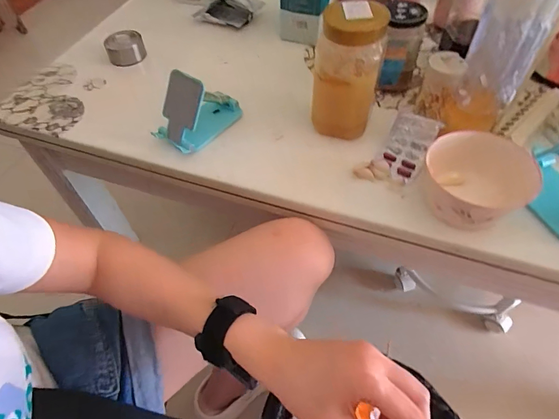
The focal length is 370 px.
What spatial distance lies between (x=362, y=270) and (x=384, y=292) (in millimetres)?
70

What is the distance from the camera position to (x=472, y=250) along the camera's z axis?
425mm

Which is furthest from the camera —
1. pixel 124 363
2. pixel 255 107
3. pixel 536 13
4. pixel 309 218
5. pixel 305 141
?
pixel 255 107

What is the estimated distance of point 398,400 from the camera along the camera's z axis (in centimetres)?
25.2

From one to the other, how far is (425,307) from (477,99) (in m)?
0.577

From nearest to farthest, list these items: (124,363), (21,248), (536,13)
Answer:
(21,248) < (536,13) < (124,363)

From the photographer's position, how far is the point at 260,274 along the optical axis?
1.328 ft

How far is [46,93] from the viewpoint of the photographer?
0.612 meters

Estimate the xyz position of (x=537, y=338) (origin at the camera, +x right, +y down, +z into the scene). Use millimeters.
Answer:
(537, 270, 815)

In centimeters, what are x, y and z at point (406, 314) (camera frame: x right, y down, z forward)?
(29.2, 24.3, 88.1)

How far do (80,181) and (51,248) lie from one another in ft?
1.650

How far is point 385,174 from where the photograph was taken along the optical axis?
0.481 metres

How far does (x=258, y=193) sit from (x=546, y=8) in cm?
33.6

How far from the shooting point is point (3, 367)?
23.5cm

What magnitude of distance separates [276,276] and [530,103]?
441 mm

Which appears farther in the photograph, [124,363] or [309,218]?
[309,218]

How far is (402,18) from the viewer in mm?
516

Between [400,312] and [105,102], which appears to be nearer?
[105,102]

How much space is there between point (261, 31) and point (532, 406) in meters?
0.895

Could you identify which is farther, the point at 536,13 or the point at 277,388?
the point at 536,13

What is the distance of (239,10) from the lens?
0.713 meters

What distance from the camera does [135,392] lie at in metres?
0.398

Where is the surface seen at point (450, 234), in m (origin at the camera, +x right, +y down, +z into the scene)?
(0.191, 0.028, 0.430)
